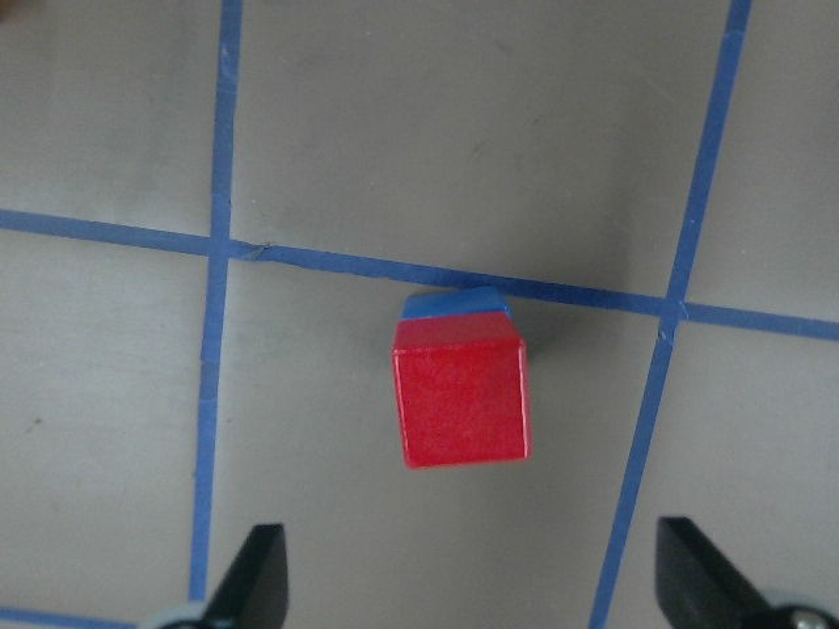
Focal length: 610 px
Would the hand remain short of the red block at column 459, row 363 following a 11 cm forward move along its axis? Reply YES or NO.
NO

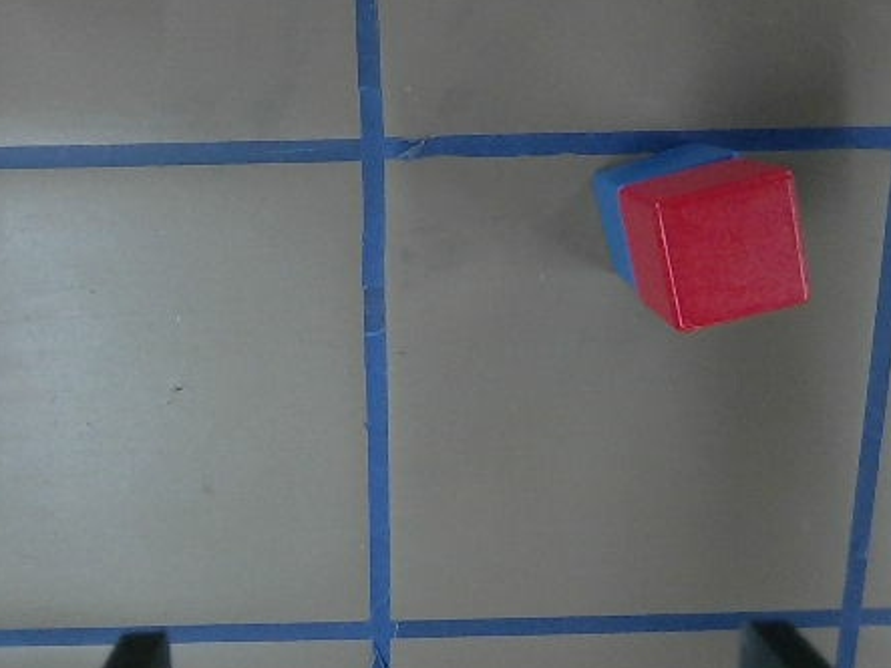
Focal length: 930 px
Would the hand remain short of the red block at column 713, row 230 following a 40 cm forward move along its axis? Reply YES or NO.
NO

